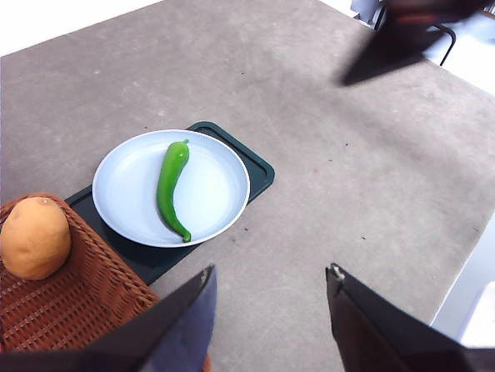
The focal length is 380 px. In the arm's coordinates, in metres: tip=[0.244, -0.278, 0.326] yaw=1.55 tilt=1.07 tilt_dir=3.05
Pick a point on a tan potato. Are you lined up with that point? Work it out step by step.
Tan potato: pixel (36, 233)
Where the gripper would land, going straight down: below the picture
Offset right in the picture ≈ -0.204 m
Offset up in the picture ≈ 0.151 m
Picture right, in the arm's axes = (cos(yaw), sin(yaw)) = (cos(1.55), sin(1.55)) = (0.021, 1.000)
Picture up, in the arm's axes = (-sin(yaw), cos(yaw)) = (-1.000, 0.021)
Move = offset right × picture right + offset up × picture up = -0.204 × (0.021, 1.000) + 0.151 × (-1.000, 0.021) = (-0.155, -0.201) m
New position = tip + move = (0.244, -0.278) + (-0.155, -0.201) = (0.089, -0.479) m
Length of the move = √((-0.155)² + (-0.201)²) = 0.254 m
Lined up (within 0.02 m)? 0.254 ≥ 0.02, so no
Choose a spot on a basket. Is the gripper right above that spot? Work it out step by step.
Basket: pixel (95, 294)
Where the gripper would land, going straight down: below the picture
Offset right in the picture ≈ -0.158 m
Offset up in the picture ≈ 0.126 m
Picture right, in the arm's axes = (cos(yaw), sin(yaw)) = (cos(1.55), sin(1.55)) = (0.021, 1.000)
Picture up, in the arm's axes = (-sin(yaw), cos(yaw)) = (-1.000, 0.021)
Move = offset right × picture right + offset up × picture up = -0.158 × (0.021, 1.000) + 0.126 × (-1.000, 0.021) = (-0.129, -0.155) m
New position = tip + move = (0.244, -0.278) + (-0.129, -0.155) = (0.115, -0.433) m
Length of the move = √((-0.129)² + (-0.155)²) = 0.202 m
Lined up (within 0.02 m)? 0.202 ≥ 0.02, so no
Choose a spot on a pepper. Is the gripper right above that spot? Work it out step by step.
Pepper: pixel (177, 156)
Where the gripper would land, going straight down: below the picture
Offset right in the picture ≈ -0.101 m
Offset up in the picture ≈ 0.327 m
Picture right, in the arm's axes = (cos(yaw), sin(yaw)) = (cos(1.55), sin(1.55)) = (0.021, 1.000)
Picture up, in the arm's axes = (-sin(yaw), cos(yaw)) = (-1.000, 0.021)
Move = offset right × picture right + offset up × picture up = -0.101 × (0.021, 1.000) + 0.327 × (-1.000, 0.021) = (-0.329, -0.094) m
New position = tip + move = (0.244, -0.278) + (-0.329, -0.094) = (-0.085, -0.372) m
Length of the move = √((-0.329)² + (-0.094)²) = 0.342 m
Lined up (within 0.02 m)? 0.342 ≥ 0.02, so no
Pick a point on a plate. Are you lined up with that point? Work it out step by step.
Plate: pixel (212, 192)
Where the gripper would land, going straight down: below the picture
Offset right in the picture ≈ -0.049 m
Offset up in the picture ≈ 0.291 m
Picture right, in the arm's axes = (cos(yaw), sin(yaw)) = (cos(1.55), sin(1.55)) = (0.021, 1.000)
Picture up, in the arm's axes = (-sin(yaw), cos(yaw)) = (-1.000, 0.021)
Move = offset right × picture right + offset up × picture up = -0.049 × (0.021, 1.000) + 0.291 × (-1.000, 0.021) = (-0.292, -0.043) m
New position = tip + move = (0.244, -0.278) + (-0.292, -0.043) = (-0.048, -0.321) m
Length of the move = √((-0.292)² + (-0.043)²) = 0.295 m
Lined up (within 0.02 m)? 0.295 ≥ 0.02, so no
